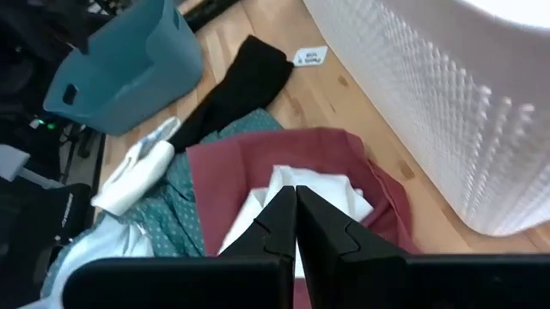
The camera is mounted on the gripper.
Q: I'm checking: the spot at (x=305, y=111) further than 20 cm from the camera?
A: yes
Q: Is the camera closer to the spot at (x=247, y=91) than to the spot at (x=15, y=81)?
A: yes
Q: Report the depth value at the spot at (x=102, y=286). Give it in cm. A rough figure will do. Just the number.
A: 3
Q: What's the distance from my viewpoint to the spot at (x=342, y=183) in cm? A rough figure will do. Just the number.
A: 25
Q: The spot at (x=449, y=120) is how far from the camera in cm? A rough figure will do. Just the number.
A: 12
